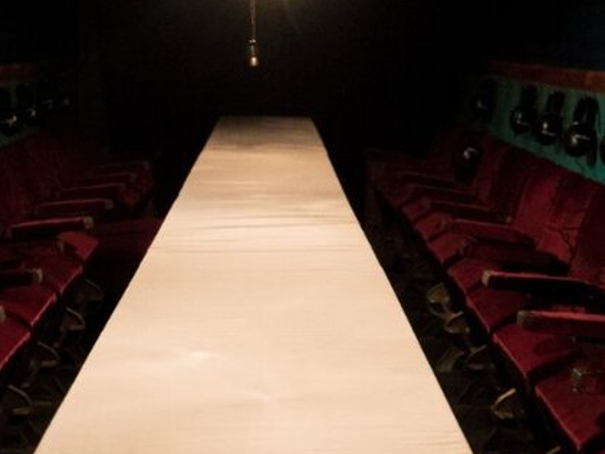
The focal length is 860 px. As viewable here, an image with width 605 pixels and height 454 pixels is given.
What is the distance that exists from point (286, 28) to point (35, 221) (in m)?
4.45

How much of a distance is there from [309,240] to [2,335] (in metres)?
1.18

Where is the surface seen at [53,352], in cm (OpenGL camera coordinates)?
(-120, -60, -417)

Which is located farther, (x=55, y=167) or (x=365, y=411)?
(x=55, y=167)

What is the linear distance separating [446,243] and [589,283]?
44.5 inches

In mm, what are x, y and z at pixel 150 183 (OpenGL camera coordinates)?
(-1183, 342, -6633)

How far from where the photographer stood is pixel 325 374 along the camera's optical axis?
178 cm

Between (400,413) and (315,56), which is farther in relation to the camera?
(315,56)

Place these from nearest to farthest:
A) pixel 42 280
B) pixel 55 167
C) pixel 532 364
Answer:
pixel 532 364 → pixel 42 280 → pixel 55 167

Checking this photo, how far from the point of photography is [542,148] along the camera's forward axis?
594 centimetres

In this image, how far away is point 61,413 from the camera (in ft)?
5.11

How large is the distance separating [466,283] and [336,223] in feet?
2.89

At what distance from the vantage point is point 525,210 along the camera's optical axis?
4.85 metres

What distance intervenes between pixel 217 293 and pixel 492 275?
1.31 metres

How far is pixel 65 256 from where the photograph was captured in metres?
4.11

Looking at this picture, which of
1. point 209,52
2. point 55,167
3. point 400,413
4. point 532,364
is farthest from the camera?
point 209,52

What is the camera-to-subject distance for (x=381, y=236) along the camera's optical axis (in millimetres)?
7336

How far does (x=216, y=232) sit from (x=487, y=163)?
10.6 feet

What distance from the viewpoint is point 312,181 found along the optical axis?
4.36 m

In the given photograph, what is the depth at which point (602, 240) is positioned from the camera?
3.70 meters

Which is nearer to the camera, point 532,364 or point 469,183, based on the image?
point 532,364

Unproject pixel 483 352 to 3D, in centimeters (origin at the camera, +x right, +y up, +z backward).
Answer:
(88, -61, -426)

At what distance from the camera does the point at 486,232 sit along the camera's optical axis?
180 inches
